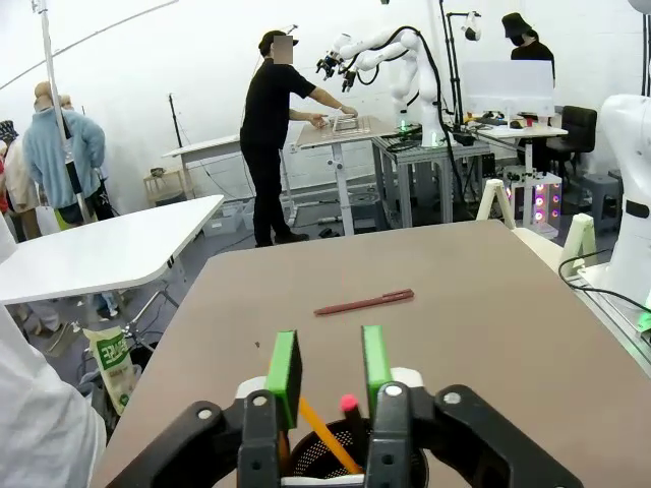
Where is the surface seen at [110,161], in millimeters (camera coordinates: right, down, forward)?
(-2575, -1071, 3757)

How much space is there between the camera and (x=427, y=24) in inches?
131.12

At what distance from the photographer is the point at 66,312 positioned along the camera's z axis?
245.8 centimetres

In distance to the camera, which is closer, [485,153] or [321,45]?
[485,153]

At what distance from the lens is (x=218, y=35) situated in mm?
3267

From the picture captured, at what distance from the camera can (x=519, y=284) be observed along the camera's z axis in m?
0.49

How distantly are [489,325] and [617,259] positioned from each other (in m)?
0.41

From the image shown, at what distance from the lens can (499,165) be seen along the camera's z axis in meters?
2.48

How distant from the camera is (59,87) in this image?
326.4cm

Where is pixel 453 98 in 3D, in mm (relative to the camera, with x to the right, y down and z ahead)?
(938, -1148, 2491)

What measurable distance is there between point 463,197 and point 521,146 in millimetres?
554

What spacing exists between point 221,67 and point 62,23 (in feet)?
7.28

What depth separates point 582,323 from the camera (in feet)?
1.27

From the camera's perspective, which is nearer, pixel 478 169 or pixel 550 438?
pixel 550 438

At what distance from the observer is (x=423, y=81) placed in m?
1.98

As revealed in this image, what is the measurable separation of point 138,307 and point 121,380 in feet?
3.61

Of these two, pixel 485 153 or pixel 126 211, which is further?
pixel 126 211
